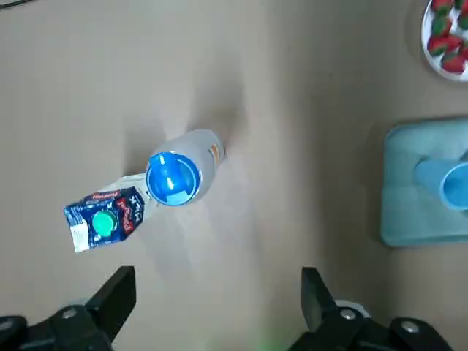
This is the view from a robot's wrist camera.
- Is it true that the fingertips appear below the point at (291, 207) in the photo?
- Yes.
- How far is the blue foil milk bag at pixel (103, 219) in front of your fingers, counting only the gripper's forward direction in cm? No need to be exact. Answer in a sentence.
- It's 25 cm.
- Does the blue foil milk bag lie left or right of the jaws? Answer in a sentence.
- I'd say left.
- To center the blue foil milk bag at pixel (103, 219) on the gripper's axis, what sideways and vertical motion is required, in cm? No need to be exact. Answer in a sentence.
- It's 19 cm left and 4 cm down in the gripper's frame.
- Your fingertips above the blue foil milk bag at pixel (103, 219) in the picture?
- No.
